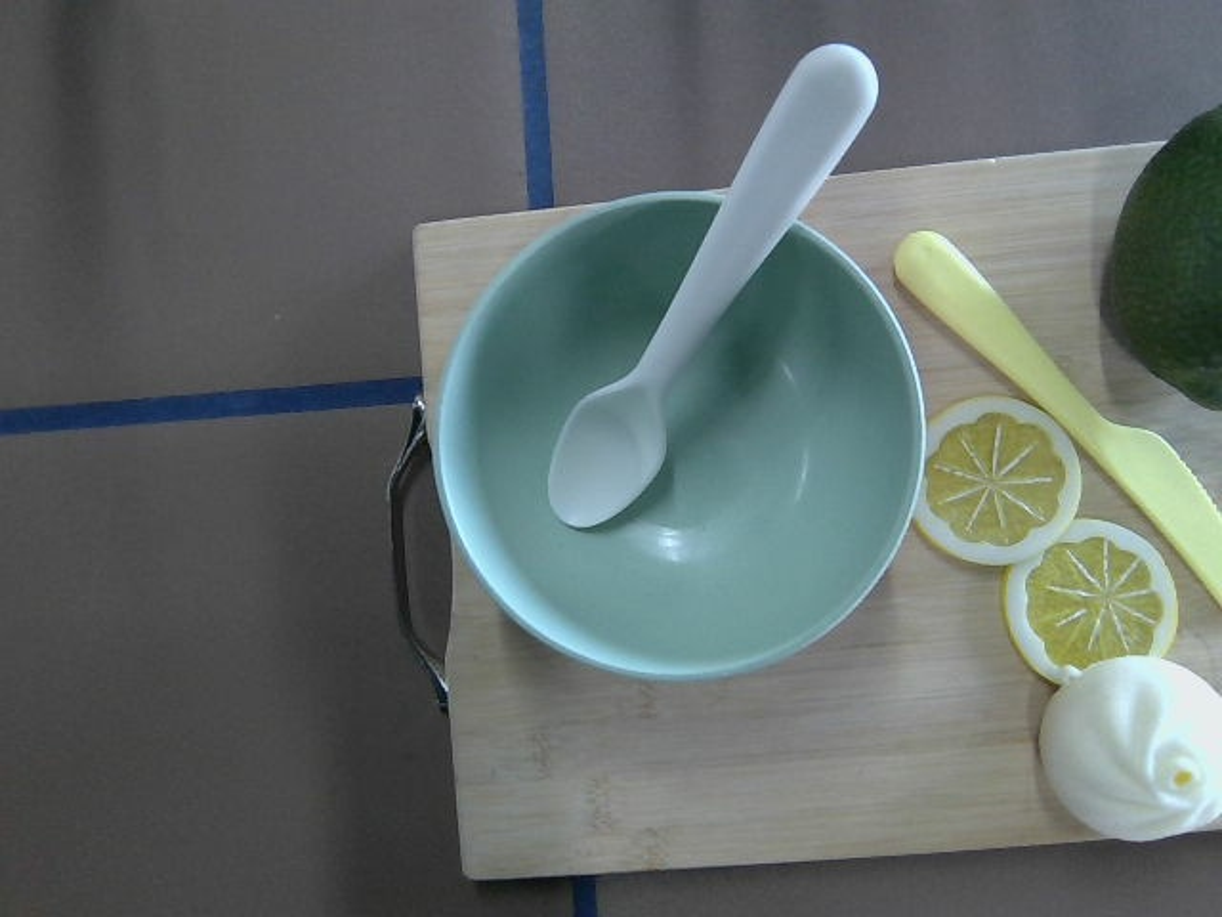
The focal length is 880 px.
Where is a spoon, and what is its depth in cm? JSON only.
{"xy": [608, 453], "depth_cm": 28.4}
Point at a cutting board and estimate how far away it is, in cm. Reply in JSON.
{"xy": [881, 744], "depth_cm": 30.8}
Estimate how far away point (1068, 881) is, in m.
0.313
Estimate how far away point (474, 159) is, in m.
0.340
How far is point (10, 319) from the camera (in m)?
0.351
